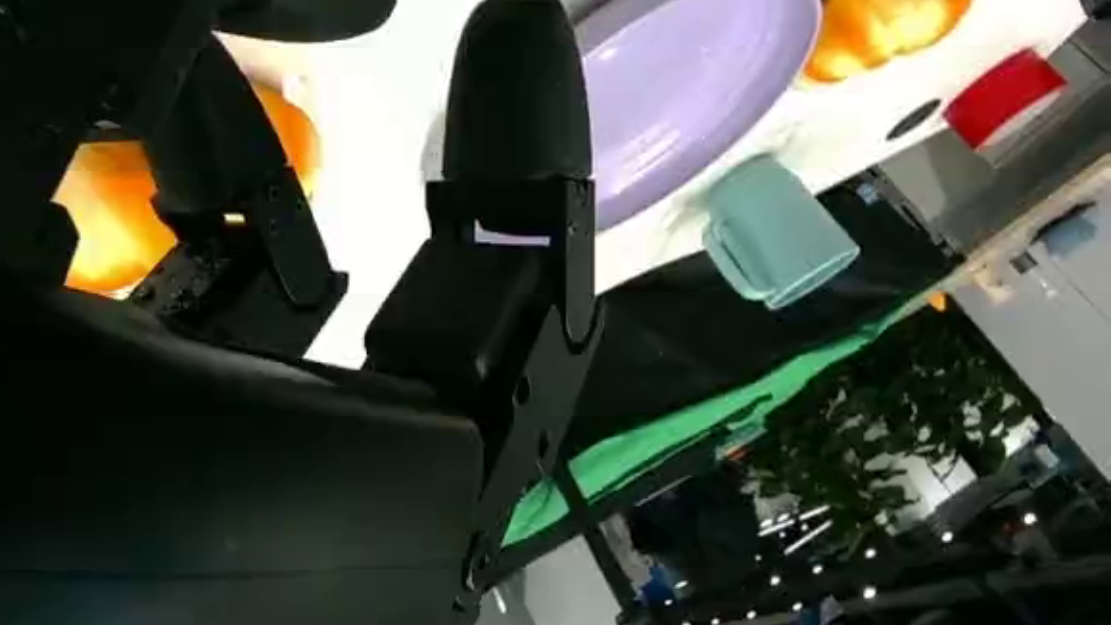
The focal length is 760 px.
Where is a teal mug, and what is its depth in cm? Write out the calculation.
Position in the image: (772, 240)
Endpoints: (724, 274), (812, 197)
Size in the image = √((812 - 724)² + (274 - 197)²) = 117 px
True size ≈ 8.3 cm
Distance = focal length · true size / size in the image = 760 · 8.3 / 117 = 53.9 cm
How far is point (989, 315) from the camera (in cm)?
241.4
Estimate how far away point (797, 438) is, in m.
4.149
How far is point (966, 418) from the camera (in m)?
3.841
